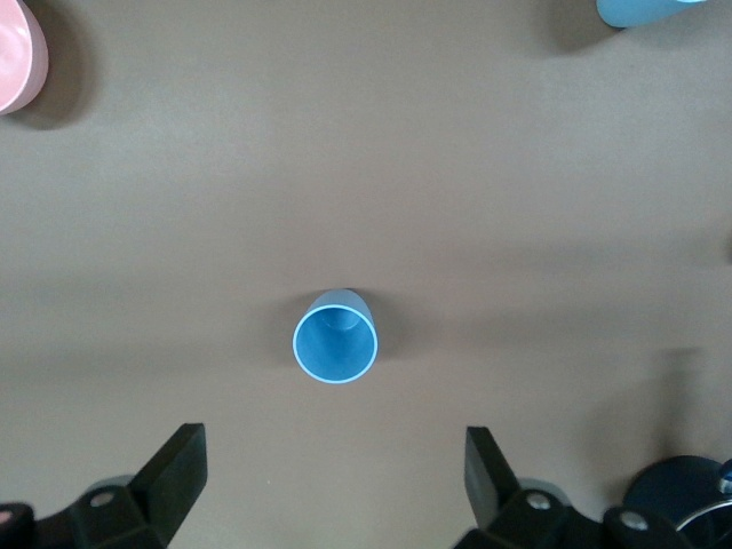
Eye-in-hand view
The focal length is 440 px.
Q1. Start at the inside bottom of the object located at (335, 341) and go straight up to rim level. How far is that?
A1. 10.4 centimeters.

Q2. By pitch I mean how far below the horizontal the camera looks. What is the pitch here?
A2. 76°.

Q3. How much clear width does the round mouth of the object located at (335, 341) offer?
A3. 7.2 centimeters.

